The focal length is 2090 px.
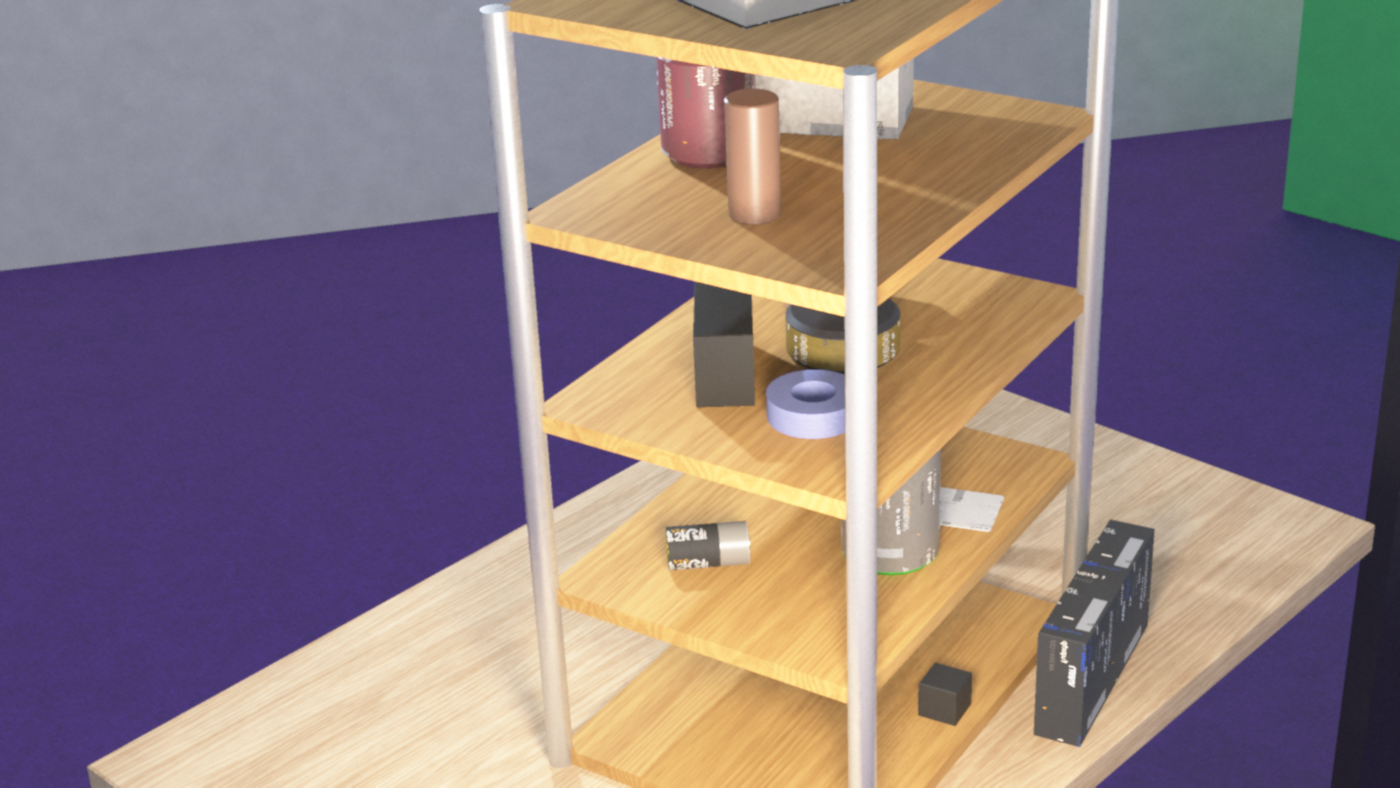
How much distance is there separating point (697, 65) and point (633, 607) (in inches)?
15.62

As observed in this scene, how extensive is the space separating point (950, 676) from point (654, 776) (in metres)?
0.246

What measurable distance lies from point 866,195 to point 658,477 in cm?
81.0

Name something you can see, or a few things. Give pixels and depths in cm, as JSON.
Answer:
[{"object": "block", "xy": [945, 694], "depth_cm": 162.9}]

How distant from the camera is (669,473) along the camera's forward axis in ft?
6.658

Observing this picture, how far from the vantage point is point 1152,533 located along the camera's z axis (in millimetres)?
1720

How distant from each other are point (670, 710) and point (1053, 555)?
0.410m

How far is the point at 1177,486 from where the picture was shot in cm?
197.1

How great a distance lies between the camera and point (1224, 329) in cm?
424.8

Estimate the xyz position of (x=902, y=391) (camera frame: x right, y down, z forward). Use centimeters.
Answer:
(14.5, -0.2, 150.2)

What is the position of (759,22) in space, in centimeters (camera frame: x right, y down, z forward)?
(3.7, -23.2, 130.5)

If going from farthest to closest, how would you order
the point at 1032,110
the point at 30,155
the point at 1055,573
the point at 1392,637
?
the point at 30,155
the point at 1392,637
the point at 1055,573
the point at 1032,110

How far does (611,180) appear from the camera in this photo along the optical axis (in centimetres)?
148.2

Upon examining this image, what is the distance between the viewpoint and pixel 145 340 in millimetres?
4399

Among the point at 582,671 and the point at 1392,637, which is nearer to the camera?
the point at 582,671

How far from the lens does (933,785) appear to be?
5.219 ft

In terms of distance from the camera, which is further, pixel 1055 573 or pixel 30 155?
pixel 30 155

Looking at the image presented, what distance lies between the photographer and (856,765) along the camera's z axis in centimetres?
145.3
